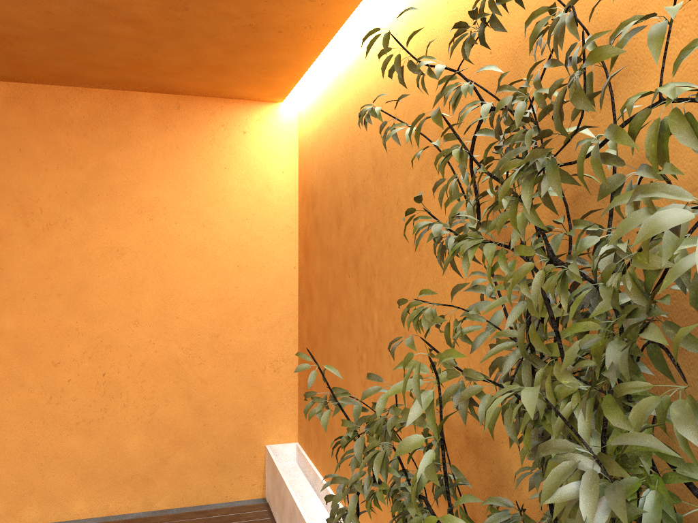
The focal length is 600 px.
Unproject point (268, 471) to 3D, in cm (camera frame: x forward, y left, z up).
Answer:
(447, 60, -155)

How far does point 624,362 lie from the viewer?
0.84 metres

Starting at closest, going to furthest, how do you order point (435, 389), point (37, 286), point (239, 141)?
1. point (435, 389)
2. point (37, 286)
3. point (239, 141)

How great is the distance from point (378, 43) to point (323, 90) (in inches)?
41.5

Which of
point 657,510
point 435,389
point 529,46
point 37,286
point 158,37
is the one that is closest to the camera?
point 657,510

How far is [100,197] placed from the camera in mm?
4218

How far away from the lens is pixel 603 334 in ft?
3.22

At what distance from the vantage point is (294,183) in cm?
462

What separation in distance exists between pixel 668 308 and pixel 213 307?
3.63 metres

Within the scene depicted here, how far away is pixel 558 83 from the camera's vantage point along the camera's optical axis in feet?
3.16

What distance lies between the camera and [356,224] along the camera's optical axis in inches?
127

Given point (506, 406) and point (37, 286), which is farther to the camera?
point (37, 286)

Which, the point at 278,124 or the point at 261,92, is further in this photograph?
the point at 278,124

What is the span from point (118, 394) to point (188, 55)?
7.80 ft

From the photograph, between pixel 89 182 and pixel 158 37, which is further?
pixel 89 182

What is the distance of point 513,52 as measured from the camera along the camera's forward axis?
1.77 m

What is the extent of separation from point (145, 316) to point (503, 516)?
347 cm

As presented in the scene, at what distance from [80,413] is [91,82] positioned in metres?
2.26

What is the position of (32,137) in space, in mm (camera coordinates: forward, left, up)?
(4089, 2142, 837)

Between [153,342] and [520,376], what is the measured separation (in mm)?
3544

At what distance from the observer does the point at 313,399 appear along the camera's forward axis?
6.13ft

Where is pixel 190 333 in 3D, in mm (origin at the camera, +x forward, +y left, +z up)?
(4407, 1155, -524)

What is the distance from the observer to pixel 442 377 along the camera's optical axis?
1.41 m
